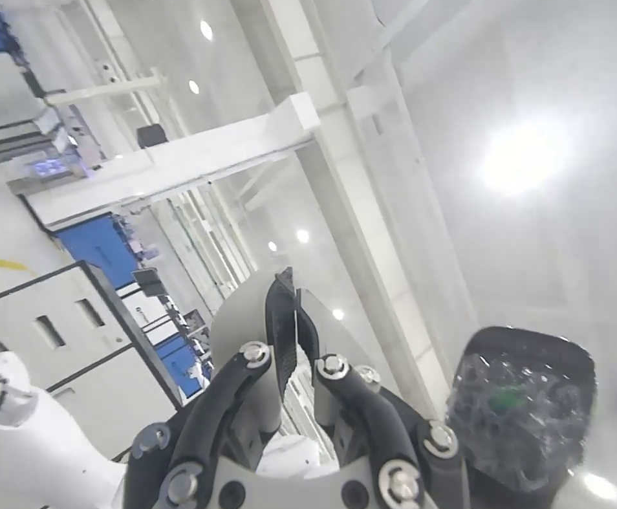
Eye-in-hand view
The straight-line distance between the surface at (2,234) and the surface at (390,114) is 11.3 feet.
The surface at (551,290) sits 8.5 feet from the camera.
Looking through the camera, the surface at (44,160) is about 8.2 feet away.
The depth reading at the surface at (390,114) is 9.7 feet.
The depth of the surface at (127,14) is 12.5 feet.
